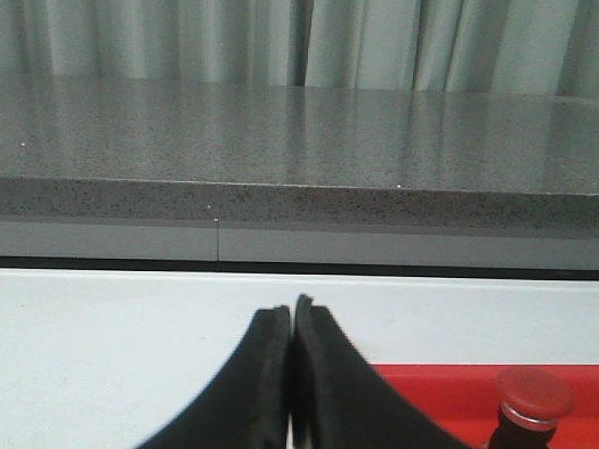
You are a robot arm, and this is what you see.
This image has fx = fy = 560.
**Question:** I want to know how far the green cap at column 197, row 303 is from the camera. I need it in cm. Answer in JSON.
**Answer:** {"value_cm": null}

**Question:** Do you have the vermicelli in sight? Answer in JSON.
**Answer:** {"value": false}

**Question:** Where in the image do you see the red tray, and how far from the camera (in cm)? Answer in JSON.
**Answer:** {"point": [438, 393], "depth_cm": 38.3}

